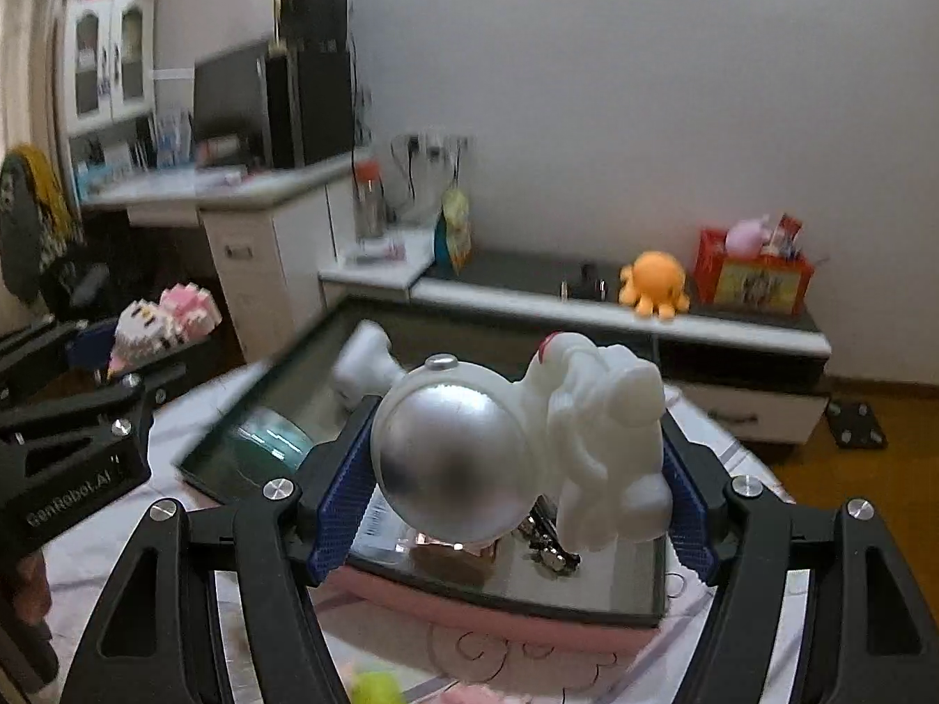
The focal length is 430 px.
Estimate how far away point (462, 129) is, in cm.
127.2
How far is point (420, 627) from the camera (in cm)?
17.2
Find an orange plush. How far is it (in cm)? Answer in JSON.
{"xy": [655, 280], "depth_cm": 103.0}
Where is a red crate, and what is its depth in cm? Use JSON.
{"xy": [763, 283], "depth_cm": 103.5}
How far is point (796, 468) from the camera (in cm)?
101.6
